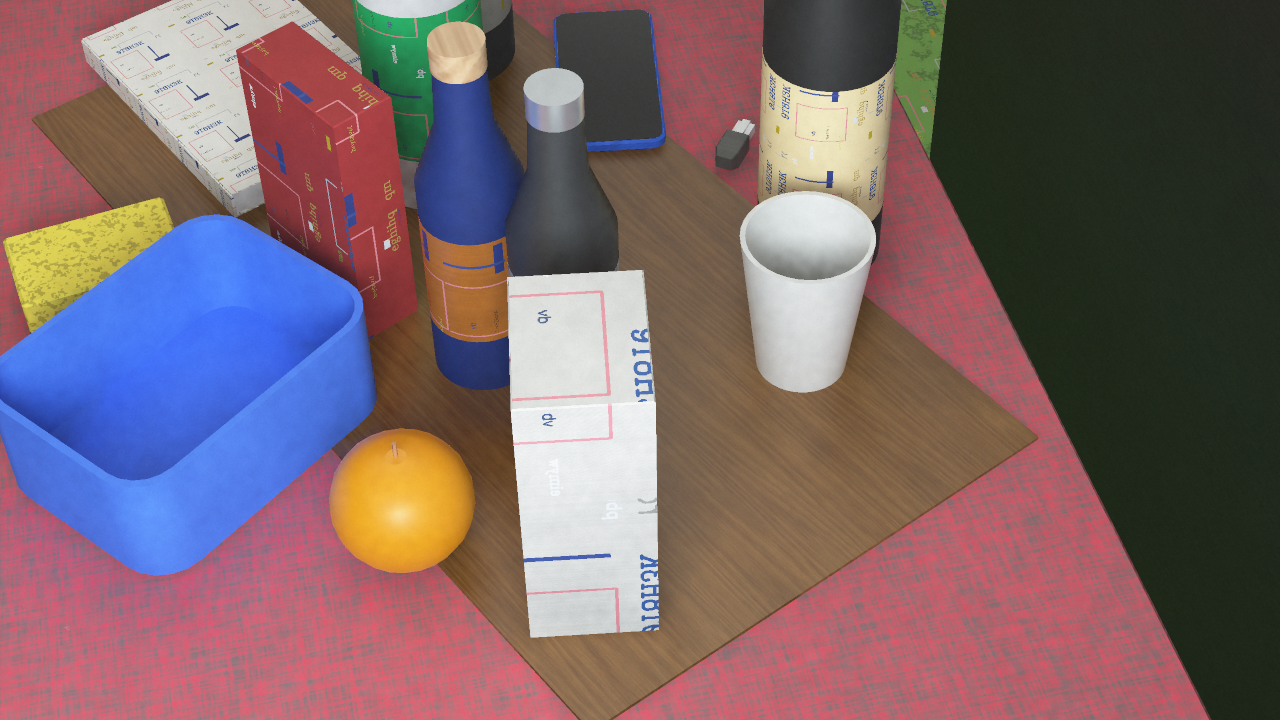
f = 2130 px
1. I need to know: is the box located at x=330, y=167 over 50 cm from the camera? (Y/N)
Y
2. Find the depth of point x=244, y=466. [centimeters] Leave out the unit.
114.2
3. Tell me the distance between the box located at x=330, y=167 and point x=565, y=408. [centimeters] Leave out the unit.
26.6
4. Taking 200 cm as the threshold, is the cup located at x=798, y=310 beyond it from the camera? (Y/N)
N
